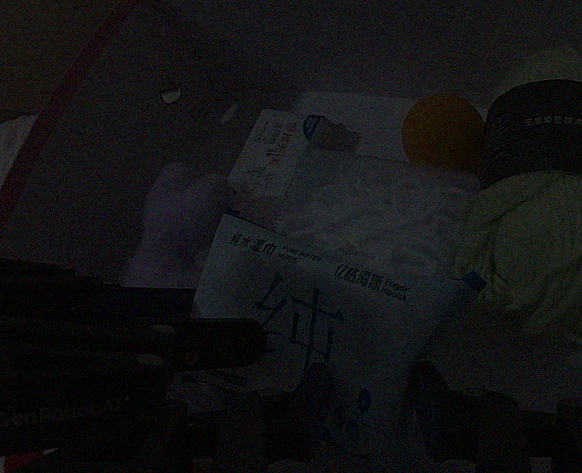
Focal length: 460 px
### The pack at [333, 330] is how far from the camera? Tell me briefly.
13.6 centimeters from the camera.

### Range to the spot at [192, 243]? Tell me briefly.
It's roughly 21.6 centimeters from the lens.

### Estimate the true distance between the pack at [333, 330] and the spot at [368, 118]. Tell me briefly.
They're about 15.6 centimeters apart.

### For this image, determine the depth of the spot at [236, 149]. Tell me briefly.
It's 28.8 centimeters away.

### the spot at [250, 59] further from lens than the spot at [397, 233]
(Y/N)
Y

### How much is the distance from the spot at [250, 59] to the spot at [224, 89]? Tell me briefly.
approx 4.4 centimeters

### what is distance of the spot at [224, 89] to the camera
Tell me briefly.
It's roughly 31.0 centimeters from the lens.

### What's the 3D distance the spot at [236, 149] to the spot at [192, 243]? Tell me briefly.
9.3 centimeters

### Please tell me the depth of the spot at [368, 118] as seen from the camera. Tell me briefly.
Around 25.6 centimeters.

